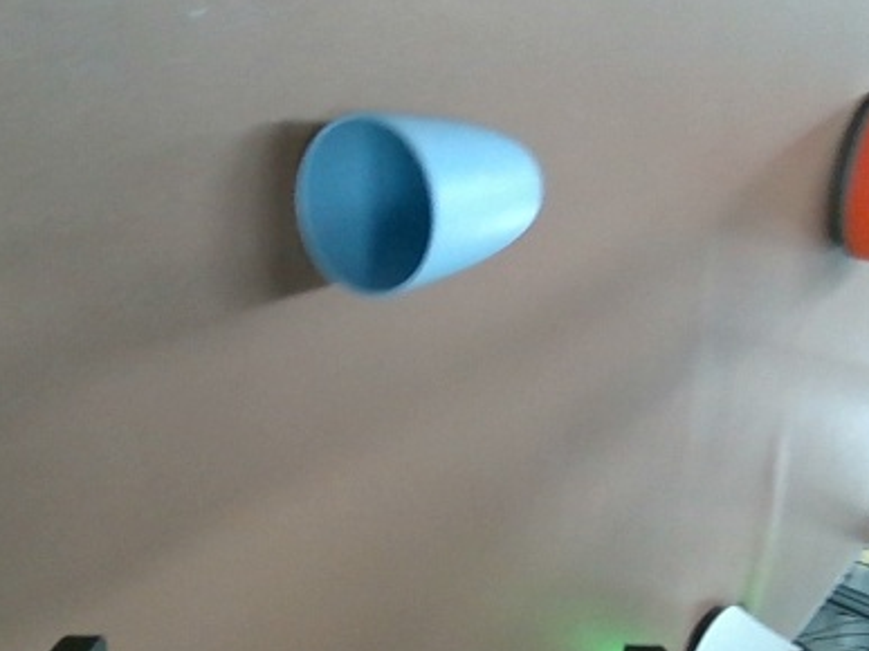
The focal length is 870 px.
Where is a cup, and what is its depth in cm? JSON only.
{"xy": [405, 198], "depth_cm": 39.2}
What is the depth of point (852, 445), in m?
1.219
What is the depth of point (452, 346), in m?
0.498
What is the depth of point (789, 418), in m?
0.975
